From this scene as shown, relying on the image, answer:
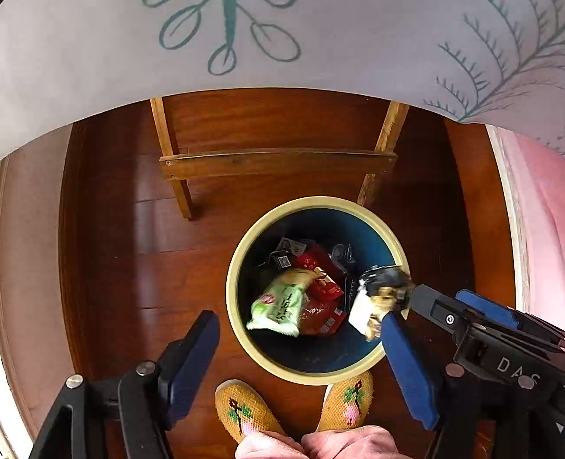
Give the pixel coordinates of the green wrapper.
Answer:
[279,307]

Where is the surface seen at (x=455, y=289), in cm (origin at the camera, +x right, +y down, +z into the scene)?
(46.4, 15.5, 59.8)

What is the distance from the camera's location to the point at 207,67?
71 mm

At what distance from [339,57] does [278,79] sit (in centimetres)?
2.2

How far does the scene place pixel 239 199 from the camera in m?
0.592

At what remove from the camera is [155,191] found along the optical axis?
1.903 feet

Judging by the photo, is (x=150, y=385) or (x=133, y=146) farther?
(x=133, y=146)

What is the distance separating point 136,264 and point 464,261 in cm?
84.0

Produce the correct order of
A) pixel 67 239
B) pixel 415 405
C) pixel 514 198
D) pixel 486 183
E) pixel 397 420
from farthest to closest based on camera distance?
pixel 397 420
pixel 67 239
pixel 486 183
pixel 514 198
pixel 415 405

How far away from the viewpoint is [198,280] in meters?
0.558

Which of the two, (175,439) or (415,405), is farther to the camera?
(175,439)

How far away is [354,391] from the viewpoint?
1.614 feet

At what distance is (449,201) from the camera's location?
63.7 cm

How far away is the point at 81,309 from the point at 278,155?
56.8 cm

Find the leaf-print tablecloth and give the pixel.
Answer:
(298, 16)

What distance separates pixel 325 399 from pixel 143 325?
1.467 ft

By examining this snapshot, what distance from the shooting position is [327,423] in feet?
1.560

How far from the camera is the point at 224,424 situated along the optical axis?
1.546 feet

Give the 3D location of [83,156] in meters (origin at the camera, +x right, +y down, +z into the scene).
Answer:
(-0.534, -0.203, 0.554)
